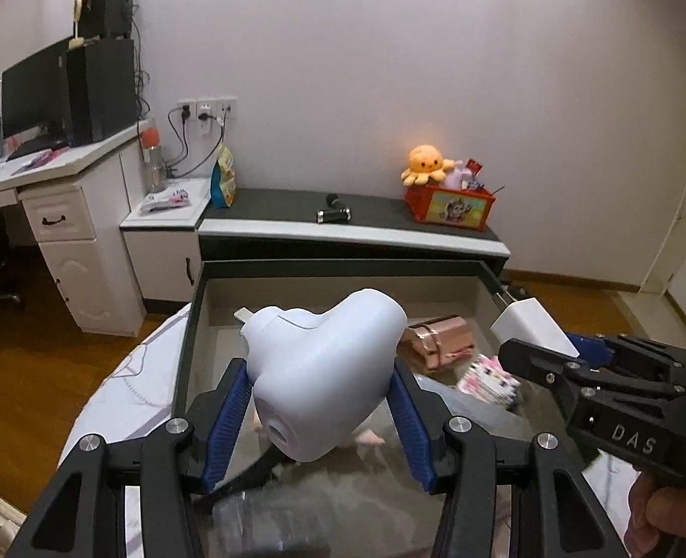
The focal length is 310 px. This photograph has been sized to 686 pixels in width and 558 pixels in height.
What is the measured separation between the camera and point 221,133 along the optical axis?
106.3cm

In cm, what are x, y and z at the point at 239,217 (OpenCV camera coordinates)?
(-36.0, -21.7, 103.2)

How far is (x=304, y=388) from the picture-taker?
97 millimetres

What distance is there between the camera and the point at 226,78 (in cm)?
94.3

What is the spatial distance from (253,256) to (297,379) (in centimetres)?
97.7

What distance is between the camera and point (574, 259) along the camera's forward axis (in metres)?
1.685

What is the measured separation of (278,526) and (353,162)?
127.1cm

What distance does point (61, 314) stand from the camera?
991 mm

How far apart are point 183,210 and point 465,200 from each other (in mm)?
1055

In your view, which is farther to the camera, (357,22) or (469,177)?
(469,177)

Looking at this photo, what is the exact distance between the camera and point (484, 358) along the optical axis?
0.224 meters

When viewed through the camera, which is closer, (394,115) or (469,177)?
(394,115)

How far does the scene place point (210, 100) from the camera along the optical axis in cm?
98.4

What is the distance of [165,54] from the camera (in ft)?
2.694

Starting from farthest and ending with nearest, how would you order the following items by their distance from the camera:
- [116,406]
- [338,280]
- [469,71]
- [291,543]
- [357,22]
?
[469,71] > [357,22] > [338,280] > [116,406] > [291,543]

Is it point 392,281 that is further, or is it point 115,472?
point 392,281

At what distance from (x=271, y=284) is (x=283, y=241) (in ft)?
2.451

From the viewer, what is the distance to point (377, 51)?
0.950 meters

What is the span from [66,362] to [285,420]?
1.319 meters

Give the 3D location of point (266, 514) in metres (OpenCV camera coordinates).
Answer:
(-0.033, 0.111, 0.112)

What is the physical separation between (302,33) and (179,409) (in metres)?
1.220

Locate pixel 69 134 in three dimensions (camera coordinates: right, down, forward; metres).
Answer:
(-0.895, -0.499, 0.647)

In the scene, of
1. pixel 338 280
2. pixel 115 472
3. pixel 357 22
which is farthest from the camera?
pixel 357 22
